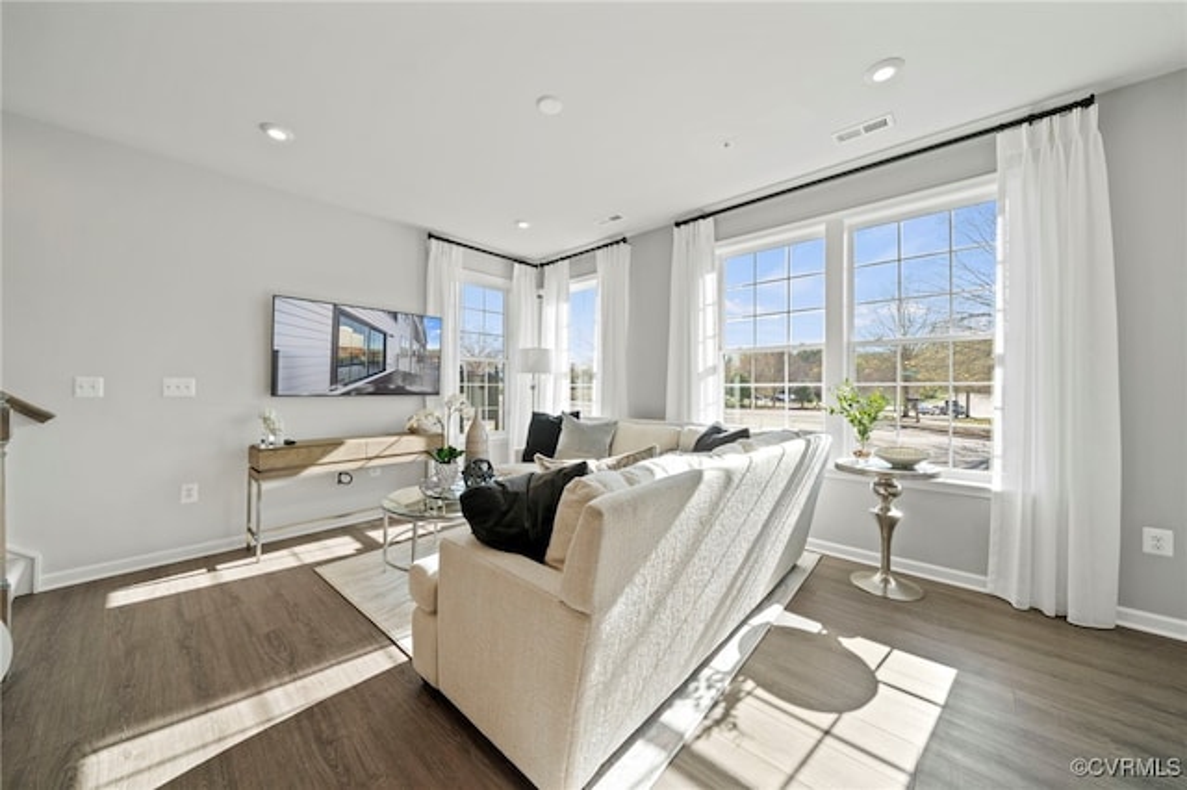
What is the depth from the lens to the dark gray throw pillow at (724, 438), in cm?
296.3
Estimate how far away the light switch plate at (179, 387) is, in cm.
303.7
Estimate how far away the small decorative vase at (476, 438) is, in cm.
361.7
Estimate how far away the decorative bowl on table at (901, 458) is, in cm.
251.7
